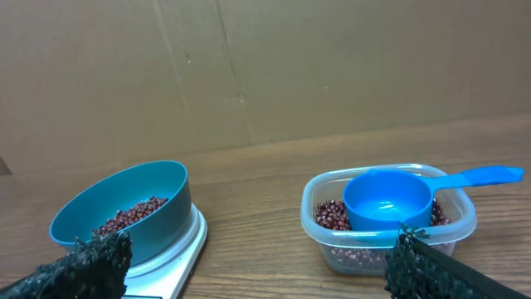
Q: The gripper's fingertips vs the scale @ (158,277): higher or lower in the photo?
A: Higher.
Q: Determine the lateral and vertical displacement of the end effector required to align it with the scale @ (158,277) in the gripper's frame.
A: 4.9 in left, 7.7 in down.
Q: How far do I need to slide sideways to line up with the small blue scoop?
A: 5.8 in right.
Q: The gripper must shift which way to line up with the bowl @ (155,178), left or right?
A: Left.
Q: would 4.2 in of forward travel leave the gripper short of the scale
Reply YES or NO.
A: YES.
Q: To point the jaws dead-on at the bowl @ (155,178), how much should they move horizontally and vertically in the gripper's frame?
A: 6.7 in left, 5.7 in down.
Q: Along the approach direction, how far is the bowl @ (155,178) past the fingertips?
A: 11.3 in.
